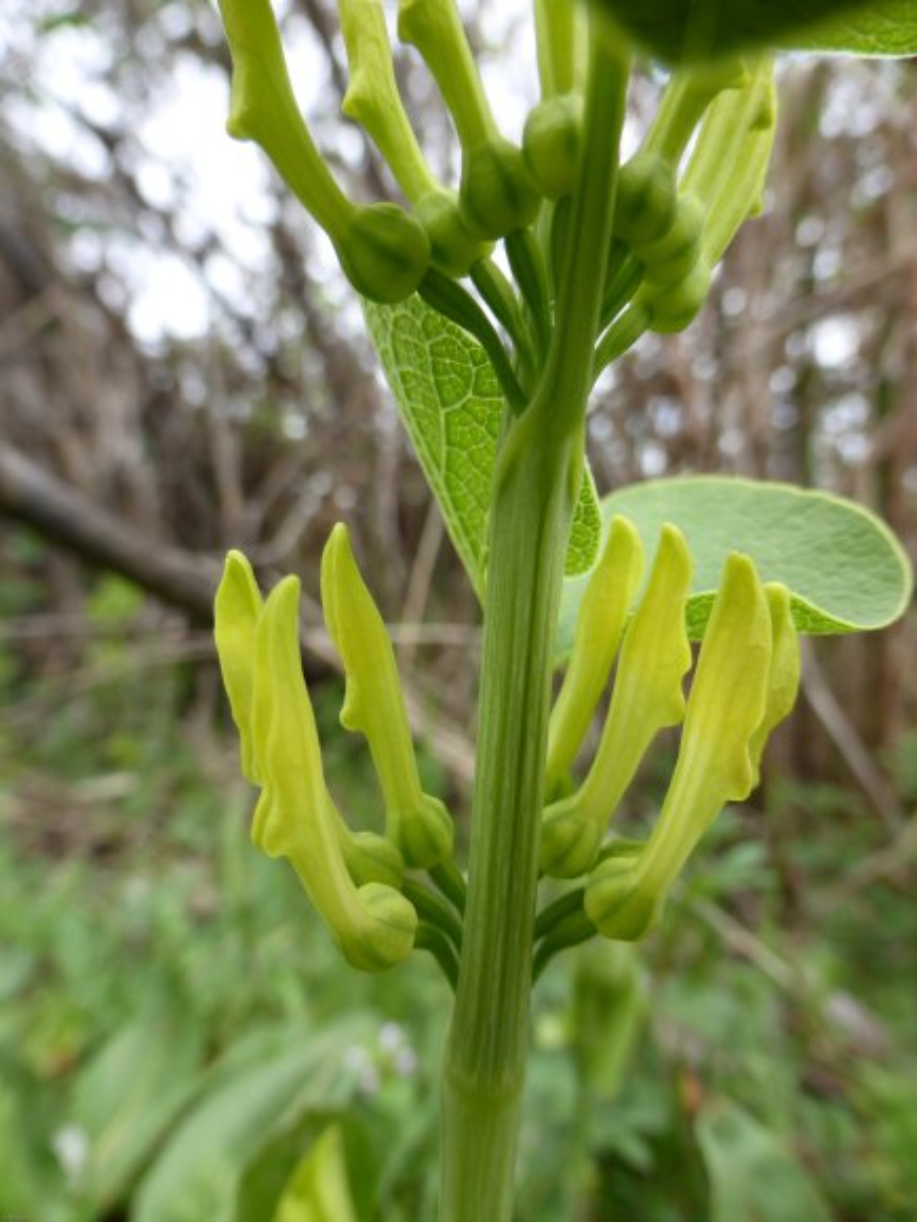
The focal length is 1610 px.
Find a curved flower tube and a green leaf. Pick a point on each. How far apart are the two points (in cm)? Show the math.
Curved flower tube: pixel (707, 746), depth ≈ 11.3 cm
Green leaf: pixel (778, 544), depth ≈ 13.0 cm
Offset in the image plane ≈ 1.7 cm
Depth offset = 13.0 - 11.3 = 1.7 cm
Distance = √(offset in the image plane² + depth offset²) = √(1.7² + 1.7²) = 2.4 cm
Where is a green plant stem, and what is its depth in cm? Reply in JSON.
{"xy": [525, 704], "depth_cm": 10.7}
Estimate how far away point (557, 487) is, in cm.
10.7
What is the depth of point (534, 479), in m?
0.107
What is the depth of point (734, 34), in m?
0.082
